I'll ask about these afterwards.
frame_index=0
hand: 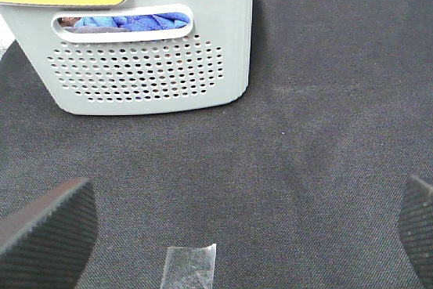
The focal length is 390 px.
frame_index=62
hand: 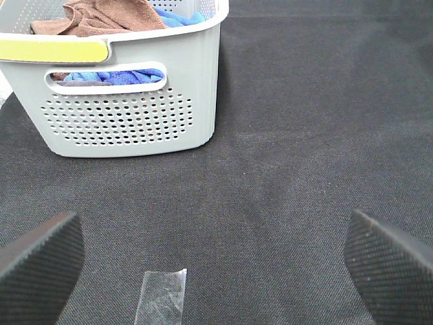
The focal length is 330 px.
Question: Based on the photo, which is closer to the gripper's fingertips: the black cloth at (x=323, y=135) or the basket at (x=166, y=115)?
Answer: The basket.

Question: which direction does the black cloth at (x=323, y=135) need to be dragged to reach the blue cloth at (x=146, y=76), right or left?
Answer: Left.

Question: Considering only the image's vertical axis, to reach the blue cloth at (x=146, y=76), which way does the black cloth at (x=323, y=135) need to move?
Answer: Up.

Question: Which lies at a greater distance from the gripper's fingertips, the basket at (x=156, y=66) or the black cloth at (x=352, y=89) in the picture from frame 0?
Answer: The black cloth.

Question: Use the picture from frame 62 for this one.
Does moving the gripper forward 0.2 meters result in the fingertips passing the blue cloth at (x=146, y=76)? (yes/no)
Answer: No.

